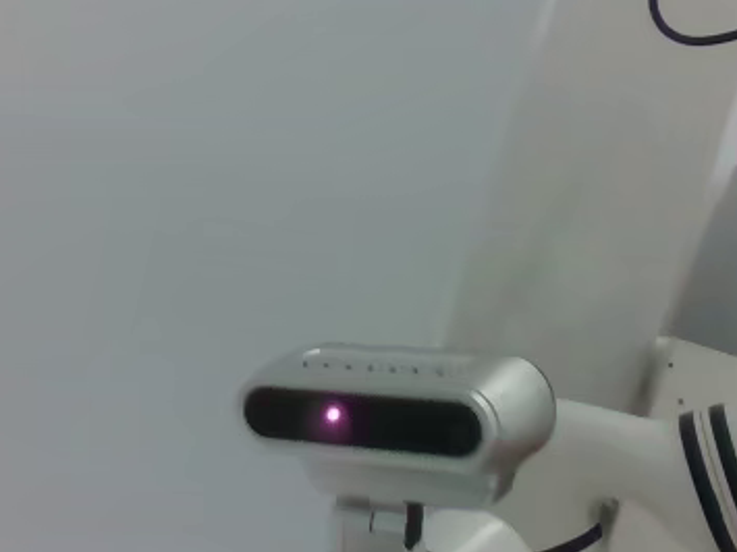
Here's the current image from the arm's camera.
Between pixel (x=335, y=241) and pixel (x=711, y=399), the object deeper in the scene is pixel (x=711, y=399).
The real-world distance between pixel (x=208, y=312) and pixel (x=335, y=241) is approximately 0.09 meters.
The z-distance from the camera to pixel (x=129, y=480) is 0.73 meters.
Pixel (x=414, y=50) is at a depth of 0.74 meters.
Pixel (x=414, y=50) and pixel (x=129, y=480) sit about 0.30 meters from each other.
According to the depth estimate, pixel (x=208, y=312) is 0.74 meters from the camera.
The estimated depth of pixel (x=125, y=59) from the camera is 0.74 meters.
